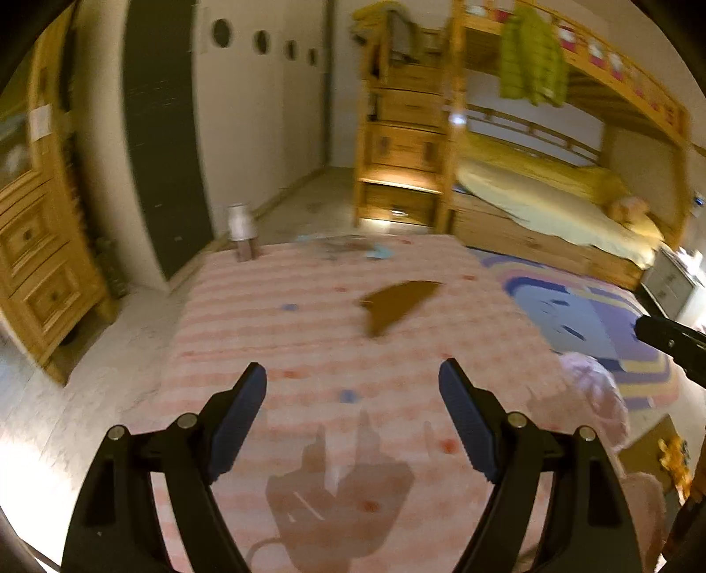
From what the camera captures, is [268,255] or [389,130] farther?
[389,130]

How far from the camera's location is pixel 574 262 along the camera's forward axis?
3.824 ft

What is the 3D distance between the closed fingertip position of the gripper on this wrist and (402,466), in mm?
116

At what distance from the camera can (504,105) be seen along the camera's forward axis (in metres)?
1.771

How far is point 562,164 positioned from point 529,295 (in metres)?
1.947

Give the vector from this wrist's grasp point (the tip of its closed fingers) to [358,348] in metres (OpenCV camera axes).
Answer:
(0.007, 0.017, 0.145)

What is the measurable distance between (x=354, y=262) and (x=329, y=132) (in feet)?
8.060

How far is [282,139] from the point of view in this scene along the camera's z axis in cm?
155.6

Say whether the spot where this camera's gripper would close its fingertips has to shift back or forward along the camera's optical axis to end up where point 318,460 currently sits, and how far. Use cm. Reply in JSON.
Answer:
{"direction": "forward", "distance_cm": 5.3}

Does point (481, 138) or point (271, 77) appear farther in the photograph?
point (481, 138)

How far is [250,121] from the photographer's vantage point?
1.175 m

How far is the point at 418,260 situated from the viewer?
0.412 metres

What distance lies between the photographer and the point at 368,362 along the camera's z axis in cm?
26.2

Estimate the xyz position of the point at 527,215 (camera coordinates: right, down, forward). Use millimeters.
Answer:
(871, -413, 1106)

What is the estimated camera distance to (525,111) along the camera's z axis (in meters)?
1.726

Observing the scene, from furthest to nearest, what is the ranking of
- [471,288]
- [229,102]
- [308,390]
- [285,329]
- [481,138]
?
[481,138]
[229,102]
[471,288]
[285,329]
[308,390]

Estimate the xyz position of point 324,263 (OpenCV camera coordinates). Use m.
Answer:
(-0.040, -0.051, 0.397)

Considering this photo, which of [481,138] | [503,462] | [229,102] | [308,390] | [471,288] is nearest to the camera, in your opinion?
[503,462]

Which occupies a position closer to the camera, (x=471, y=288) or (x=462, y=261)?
(x=471, y=288)

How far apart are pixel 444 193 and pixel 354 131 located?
1645 mm

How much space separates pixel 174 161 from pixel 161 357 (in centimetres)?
74.5

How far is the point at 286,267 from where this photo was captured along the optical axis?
388 mm

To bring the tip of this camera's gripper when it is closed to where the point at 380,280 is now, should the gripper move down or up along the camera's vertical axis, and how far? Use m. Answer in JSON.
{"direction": "up", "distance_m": 0.059}

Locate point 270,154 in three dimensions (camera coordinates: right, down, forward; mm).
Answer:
(-511, -902, 1489)

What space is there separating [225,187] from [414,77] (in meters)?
1.696

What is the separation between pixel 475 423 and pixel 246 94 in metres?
1.595

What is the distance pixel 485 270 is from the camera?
405mm
